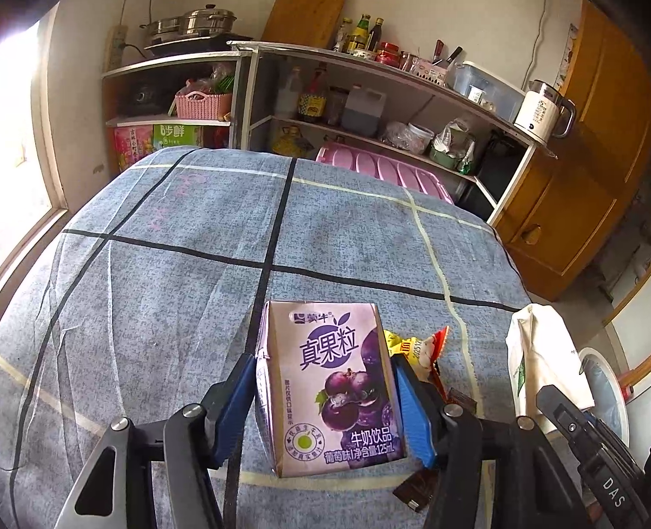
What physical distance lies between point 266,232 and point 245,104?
77.5cm

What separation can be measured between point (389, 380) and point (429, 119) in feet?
4.374

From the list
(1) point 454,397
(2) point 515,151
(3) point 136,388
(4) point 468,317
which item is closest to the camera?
(3) point 136,388

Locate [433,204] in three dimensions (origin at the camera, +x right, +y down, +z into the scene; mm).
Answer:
(161, -92, 366)

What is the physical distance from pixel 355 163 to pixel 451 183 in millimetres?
607

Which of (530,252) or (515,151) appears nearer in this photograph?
(515,151)

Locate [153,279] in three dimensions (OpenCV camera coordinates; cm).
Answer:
(-13.3, 0.8, 17.4)

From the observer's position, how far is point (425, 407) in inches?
2.89

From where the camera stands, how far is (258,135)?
3.298ft

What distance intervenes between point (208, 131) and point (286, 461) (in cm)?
115.7

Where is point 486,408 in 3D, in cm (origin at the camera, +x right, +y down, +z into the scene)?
(12.7, 10.8, 15.4)

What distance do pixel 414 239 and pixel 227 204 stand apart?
0.692 feet

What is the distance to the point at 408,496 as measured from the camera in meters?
0.102

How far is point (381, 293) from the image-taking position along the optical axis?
21.9cm

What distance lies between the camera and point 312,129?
3.644 feet

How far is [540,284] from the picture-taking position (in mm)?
1175

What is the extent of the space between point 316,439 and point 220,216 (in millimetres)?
223

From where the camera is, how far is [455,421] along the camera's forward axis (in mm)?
64

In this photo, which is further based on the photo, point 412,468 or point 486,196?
point 486,196

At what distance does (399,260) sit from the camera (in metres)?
0.257

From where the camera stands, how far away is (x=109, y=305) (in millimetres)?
145

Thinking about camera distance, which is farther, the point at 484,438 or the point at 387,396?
the point at 387,396

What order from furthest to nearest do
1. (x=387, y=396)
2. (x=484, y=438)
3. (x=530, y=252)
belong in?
(x=530, y=252) > (x=387, y=396) > (x=484, y=438)
